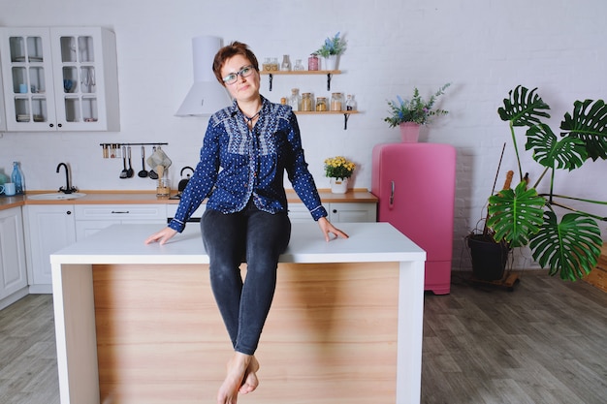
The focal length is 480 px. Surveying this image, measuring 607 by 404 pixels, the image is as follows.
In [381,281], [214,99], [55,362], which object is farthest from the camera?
[214,99]

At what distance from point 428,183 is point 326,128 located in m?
1.00

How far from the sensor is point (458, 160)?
13.5 feet

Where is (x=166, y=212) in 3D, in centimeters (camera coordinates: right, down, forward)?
(-103, 8, 364)

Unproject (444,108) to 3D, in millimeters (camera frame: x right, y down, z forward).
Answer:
(1178, -786, 4043)

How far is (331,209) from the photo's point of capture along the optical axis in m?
3.65

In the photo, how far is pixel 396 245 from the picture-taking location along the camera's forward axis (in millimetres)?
1804

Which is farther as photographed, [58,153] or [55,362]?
[58,153]

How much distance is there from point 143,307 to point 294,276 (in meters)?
0.62

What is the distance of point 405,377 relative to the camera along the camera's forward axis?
1.88 m

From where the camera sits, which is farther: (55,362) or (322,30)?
(322,30)

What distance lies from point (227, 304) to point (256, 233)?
0.26 meters

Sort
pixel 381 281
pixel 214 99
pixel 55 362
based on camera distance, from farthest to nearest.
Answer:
pixel 214 99
pixel 55 362
pixel 381 281

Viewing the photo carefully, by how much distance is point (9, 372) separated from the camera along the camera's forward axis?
7.98 feet

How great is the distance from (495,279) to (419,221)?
78 cm

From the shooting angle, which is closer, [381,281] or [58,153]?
[381,281]

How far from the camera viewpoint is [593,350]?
2.68 metres

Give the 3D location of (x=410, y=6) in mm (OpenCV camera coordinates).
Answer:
(870, -1590, 3930)

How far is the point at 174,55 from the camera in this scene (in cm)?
398

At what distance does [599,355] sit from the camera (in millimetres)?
2617

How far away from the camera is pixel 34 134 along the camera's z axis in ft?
13.2

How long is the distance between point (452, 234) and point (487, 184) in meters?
0.65

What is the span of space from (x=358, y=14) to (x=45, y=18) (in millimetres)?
2538
